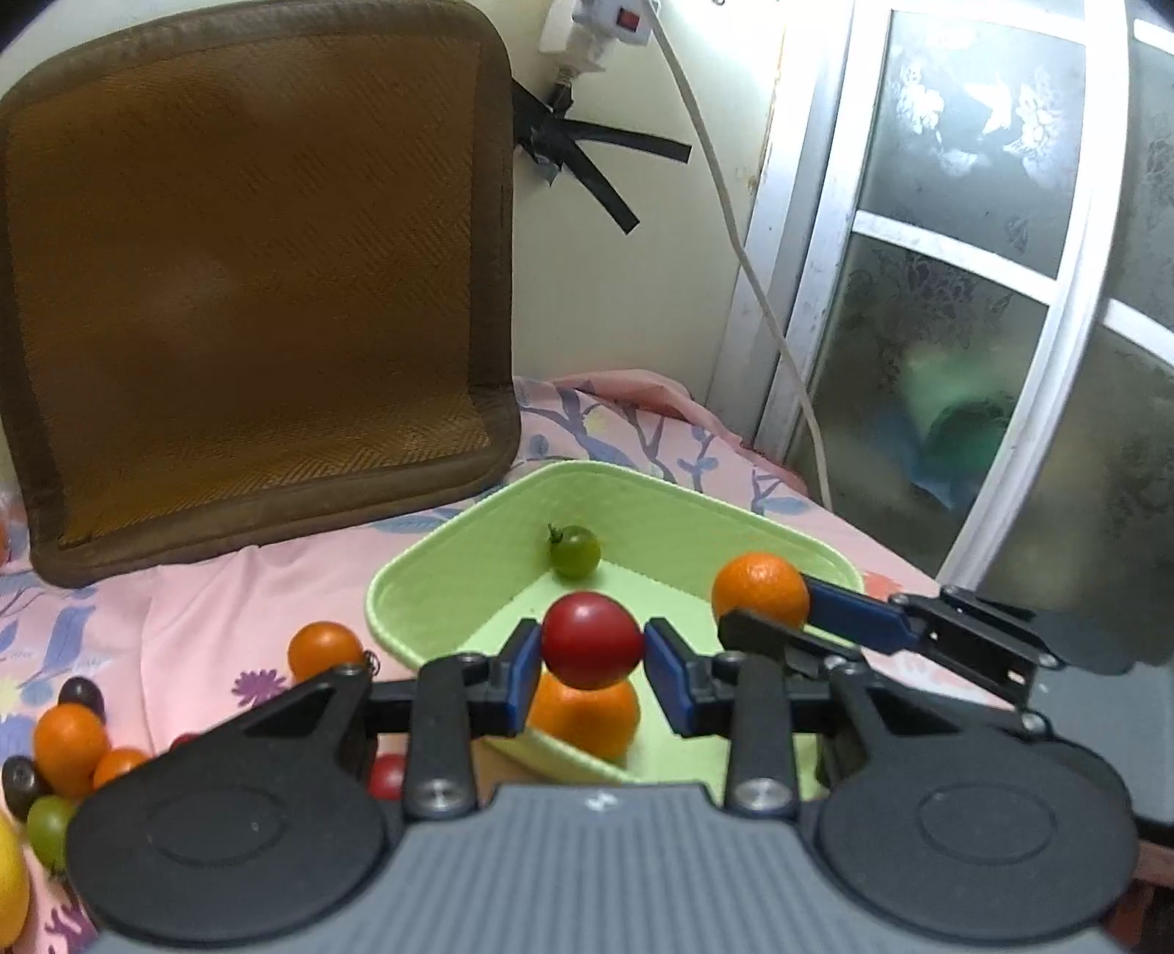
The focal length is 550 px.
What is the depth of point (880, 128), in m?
0.390
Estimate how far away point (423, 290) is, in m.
0.328
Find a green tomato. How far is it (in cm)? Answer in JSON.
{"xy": [572, 544], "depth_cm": 27.3}
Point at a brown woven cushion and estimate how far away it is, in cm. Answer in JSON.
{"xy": [254, 282], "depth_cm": 25.8}
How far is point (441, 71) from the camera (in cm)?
25.2
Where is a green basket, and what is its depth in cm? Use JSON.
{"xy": [458, 591], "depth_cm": 22.7}
